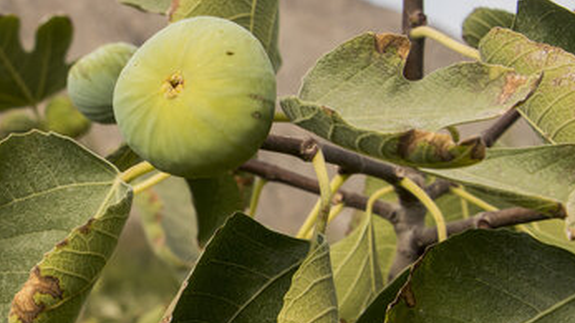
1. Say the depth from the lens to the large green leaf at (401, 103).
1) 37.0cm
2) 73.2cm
1) 37.0cm
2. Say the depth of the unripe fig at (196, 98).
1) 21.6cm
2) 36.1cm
2) 36.1cm
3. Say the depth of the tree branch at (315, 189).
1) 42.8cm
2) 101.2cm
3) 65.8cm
1) 42.8cm
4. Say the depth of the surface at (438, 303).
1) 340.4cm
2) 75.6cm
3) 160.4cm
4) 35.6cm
4) 35.6cm
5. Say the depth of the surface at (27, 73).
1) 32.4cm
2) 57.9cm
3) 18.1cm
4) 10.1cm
2) 57.9cm
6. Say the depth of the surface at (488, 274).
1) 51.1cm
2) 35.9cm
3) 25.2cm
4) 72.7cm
2) 35.9cm
